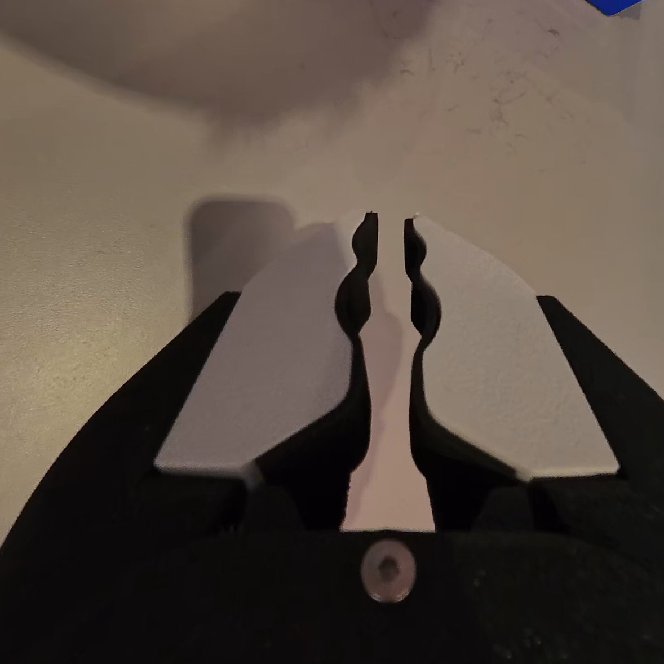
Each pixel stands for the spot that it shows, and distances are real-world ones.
Tell me how far it is between pixel x=260, y=76 and pixel x=326, y=169.
Answer:
5.7 cm
Report the depth value at pixel x=652, y=279.
Answer:
31.8 cm
Which one is less deep in the scene, pixel x=255, y=445 or pixel x=224, y=2?
Answer:
pixel x=255, y=445
